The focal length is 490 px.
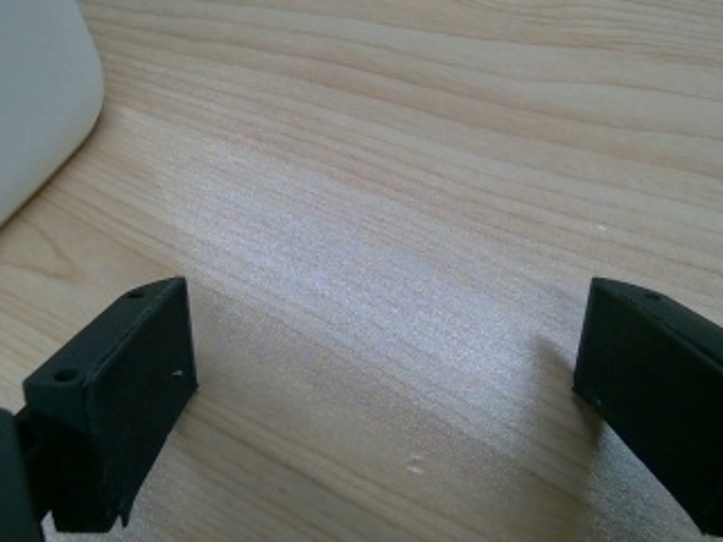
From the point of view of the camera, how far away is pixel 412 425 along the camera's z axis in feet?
0.340

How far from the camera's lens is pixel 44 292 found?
117 mm

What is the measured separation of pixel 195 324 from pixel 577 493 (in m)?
0.089

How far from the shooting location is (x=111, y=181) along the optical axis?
13.2 cm

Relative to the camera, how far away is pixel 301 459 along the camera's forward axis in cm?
10.1

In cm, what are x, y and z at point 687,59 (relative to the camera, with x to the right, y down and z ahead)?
(9.9, -6.4, 15.2)

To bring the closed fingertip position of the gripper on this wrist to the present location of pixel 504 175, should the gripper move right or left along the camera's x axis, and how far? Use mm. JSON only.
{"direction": "right", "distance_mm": 34}

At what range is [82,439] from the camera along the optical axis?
0.060 metres

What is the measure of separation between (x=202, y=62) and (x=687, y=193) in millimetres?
144

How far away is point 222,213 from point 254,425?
0.055 m

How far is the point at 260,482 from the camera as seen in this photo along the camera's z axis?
0.099 metres

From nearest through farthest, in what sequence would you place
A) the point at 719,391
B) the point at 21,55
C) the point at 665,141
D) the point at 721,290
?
the point at 719,391 < the point at 21,55 < the point at 721,290 < the point at 665,141

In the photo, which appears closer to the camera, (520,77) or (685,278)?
(685,278)

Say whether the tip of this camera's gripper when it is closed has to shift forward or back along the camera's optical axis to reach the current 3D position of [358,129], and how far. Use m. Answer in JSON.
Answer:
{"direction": "forward", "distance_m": 0.027}

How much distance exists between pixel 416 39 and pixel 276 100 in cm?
5.0

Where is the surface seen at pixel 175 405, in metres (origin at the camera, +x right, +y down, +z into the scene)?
(-0.032, 0.023, 0.083)

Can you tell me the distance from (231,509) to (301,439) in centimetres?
1.9

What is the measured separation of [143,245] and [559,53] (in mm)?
135

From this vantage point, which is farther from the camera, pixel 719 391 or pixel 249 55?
pixel 249 55

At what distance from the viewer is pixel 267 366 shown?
0.109 meters

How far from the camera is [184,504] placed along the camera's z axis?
0.317 ft

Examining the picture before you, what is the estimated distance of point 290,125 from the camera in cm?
14.1

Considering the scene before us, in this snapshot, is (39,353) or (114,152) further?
(114,152)

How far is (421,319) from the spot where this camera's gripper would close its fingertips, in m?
0.011

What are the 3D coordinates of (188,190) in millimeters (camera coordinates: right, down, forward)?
(-47, -22, 131)

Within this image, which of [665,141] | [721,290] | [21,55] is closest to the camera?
[21,55]

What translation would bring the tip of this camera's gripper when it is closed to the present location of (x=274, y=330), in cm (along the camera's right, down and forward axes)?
(-2.4, 0.7, 0.0)
